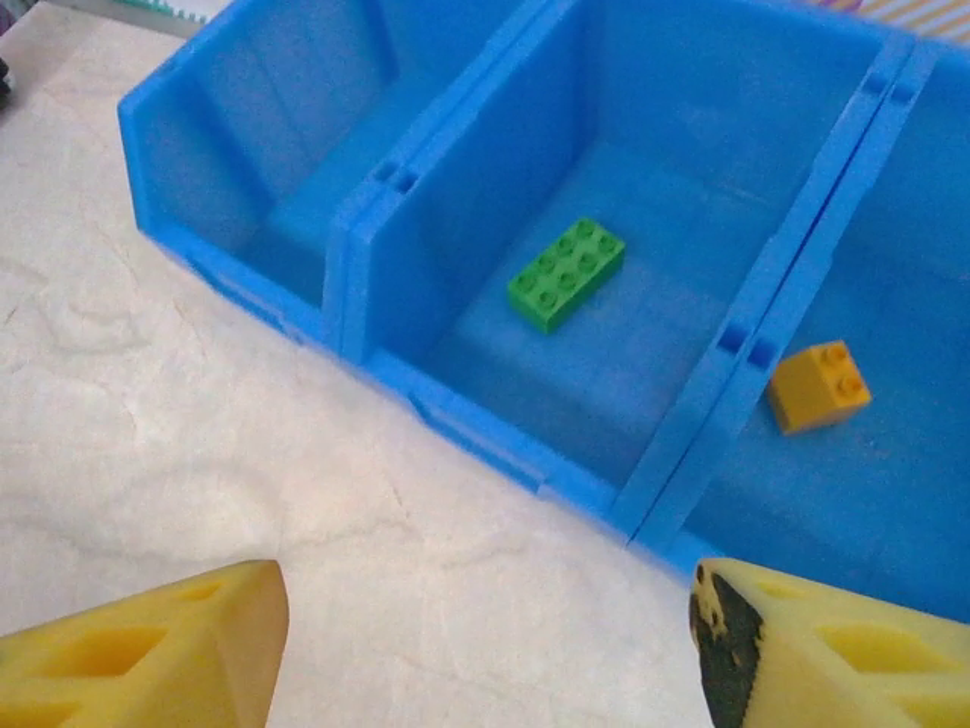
[request] Scanning the image from left to right, is the green lego seen at (x=578, y=264) passed before the yellow brick seen at (x=816, y=390)? Answer in JSON.
[reply] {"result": "yes"}
[request] In a swap of the green lego seen at (x=578, y=264) and the yellow brick seen at (x=816, y=390), is the green lego seen at (x=578, y=264)'s trip across the image toward the left or right? Answer in JSON.
[reply] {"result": "right"}
